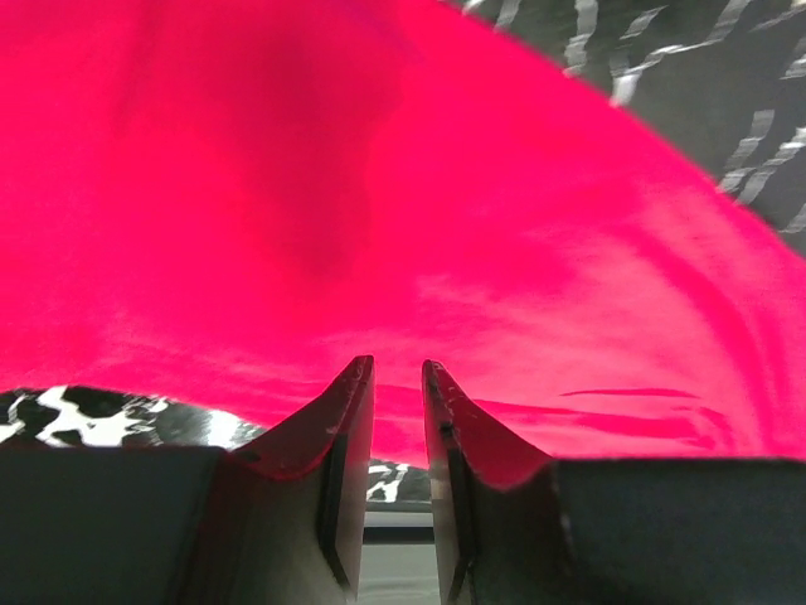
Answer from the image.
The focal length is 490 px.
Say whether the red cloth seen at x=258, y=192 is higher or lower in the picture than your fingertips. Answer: higher
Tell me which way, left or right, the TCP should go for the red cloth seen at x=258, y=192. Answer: left
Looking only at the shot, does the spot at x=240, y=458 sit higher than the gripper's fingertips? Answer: no
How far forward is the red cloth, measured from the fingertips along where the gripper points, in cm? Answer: about 3.0 centimetres
